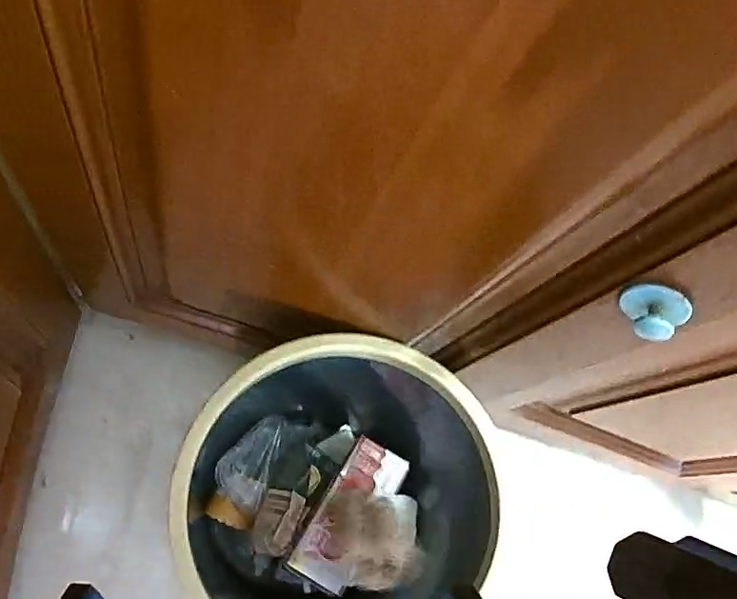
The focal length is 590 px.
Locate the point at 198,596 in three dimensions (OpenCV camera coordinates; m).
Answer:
(-0.099, 0.175, 0.306)

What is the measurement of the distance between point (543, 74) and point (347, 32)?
0.062 meters

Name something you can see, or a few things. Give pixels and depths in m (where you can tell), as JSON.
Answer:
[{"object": "blue knob", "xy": [655, 311], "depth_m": 0.251}, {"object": "red-and-white carton", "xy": [368, 469], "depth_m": 0.498}, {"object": "clear plastic bag", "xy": [258, 459]}]

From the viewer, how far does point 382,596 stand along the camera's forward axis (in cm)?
46.1

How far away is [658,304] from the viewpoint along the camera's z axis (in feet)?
0.817

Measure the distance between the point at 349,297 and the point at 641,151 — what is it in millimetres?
224

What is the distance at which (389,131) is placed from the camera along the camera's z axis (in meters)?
0.221

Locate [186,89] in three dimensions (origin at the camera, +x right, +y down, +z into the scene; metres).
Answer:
(-0.067, -0.087, 0.217)

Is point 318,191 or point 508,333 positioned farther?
point 508,333

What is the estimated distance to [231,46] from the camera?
0.628 ft

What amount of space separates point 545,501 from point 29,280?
60.2 centimetres

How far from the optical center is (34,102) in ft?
0.757

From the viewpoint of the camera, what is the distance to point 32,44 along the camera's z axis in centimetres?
19.4

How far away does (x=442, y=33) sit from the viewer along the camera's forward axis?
169 mm

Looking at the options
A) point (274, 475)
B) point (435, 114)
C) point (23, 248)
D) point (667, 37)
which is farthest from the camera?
point (274, 475)

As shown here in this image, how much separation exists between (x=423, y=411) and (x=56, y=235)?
11.95 inches

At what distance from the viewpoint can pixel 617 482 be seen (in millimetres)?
707

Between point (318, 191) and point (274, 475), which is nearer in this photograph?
point (318, 191)
